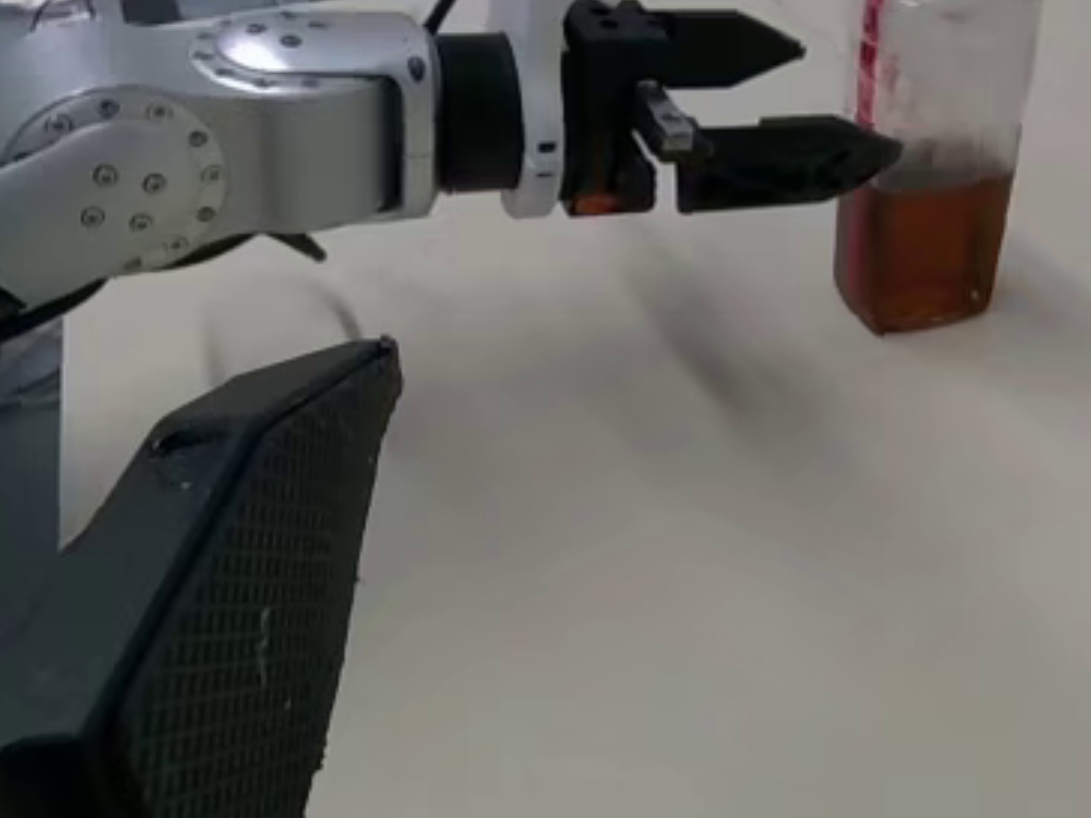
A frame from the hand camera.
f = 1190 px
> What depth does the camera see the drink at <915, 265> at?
Somewhere near 0.410 m.
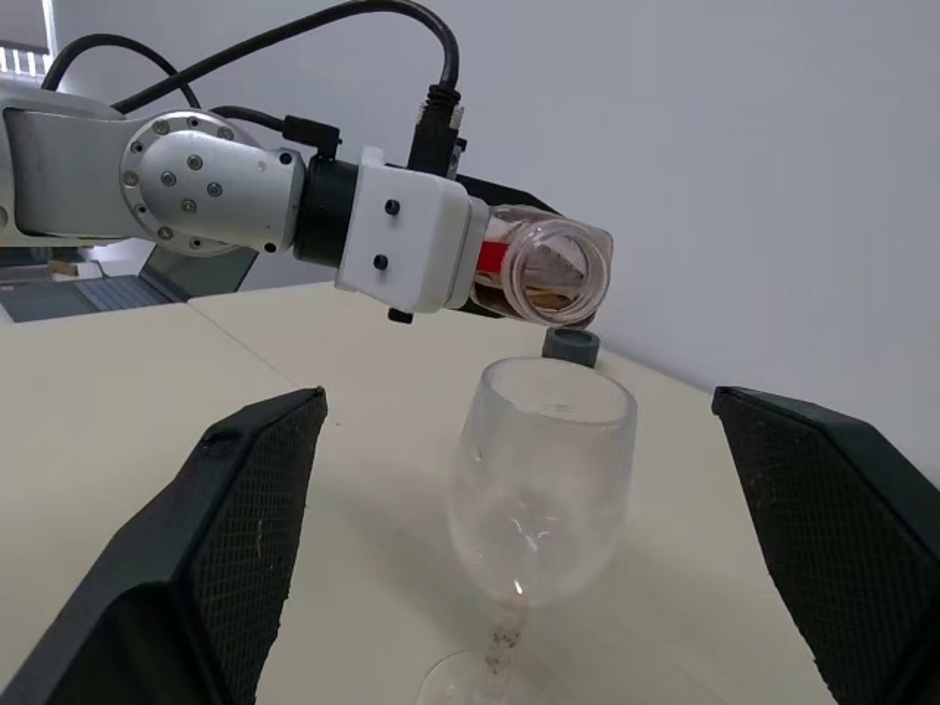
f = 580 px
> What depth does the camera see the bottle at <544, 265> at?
Somewhere near 0.216 m.
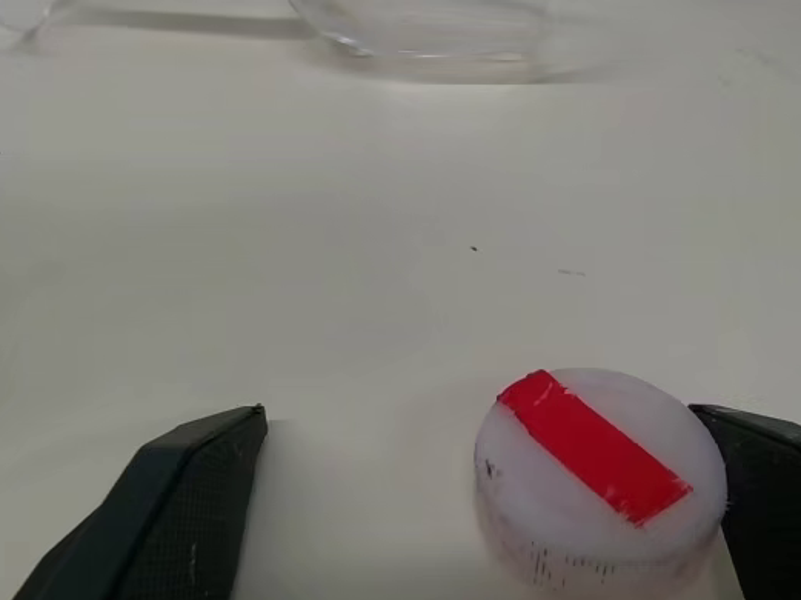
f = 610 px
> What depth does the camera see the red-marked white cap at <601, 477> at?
Somewhere near 0.084 m.
